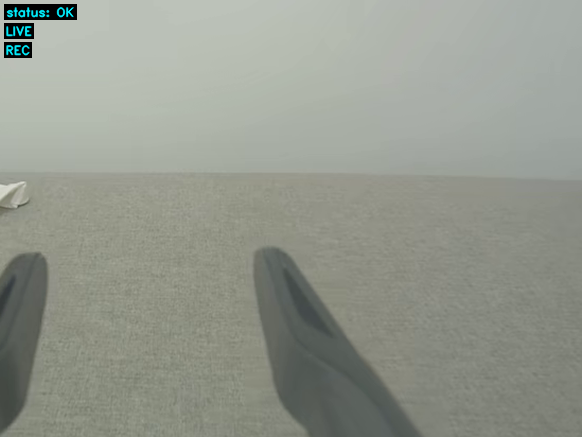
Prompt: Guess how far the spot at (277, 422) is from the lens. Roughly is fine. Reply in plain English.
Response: Roughly 24cm from the viewpoint.

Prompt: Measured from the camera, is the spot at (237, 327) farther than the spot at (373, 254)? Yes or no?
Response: No

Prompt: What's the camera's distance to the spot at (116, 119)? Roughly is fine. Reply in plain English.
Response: Depth: 64cm.

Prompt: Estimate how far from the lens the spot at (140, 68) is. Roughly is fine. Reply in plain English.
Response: Its depth is about 62cm.

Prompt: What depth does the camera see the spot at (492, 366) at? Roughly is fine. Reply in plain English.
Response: It's roughly 29cm from the lens.

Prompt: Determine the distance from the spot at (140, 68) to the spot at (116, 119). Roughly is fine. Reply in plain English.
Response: Just about 7cm.

